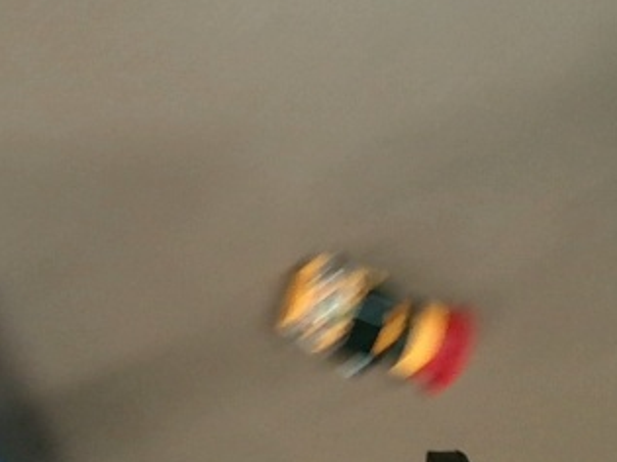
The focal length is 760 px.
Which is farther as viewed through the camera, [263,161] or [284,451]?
[284,451]

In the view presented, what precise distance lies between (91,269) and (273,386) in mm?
100

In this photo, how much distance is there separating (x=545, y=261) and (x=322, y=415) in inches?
5.02

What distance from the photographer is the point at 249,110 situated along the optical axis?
12.82 inches

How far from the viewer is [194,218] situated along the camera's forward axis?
333mm

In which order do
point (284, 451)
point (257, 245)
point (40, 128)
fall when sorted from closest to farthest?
point (40, 128)
point (257, 245)
point (284, 451)

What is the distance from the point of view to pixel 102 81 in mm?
313

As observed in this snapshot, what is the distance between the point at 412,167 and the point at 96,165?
13.9 cm

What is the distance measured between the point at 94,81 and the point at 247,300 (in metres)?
0.118

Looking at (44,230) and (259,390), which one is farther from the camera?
(259,390)

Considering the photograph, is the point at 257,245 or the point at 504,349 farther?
the point at 504,349

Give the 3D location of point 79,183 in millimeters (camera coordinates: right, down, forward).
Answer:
(-99, -21, 321)

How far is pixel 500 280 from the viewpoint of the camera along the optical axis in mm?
363

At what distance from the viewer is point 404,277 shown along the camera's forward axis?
35.4 centimetres

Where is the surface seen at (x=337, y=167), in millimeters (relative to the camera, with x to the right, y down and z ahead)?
(12, -28, 338)

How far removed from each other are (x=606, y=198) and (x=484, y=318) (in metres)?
0.079

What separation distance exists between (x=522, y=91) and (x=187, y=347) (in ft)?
0.623

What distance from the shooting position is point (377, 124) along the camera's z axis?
1.103 feet

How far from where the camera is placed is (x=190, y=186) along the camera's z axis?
1.080 feet

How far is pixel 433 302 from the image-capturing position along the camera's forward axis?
14.15 inches

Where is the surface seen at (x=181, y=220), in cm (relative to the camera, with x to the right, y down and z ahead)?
(-5.6, -0.5, 33.2)

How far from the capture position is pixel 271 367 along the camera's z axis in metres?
0.354

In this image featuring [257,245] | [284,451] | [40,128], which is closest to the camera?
[40,128]
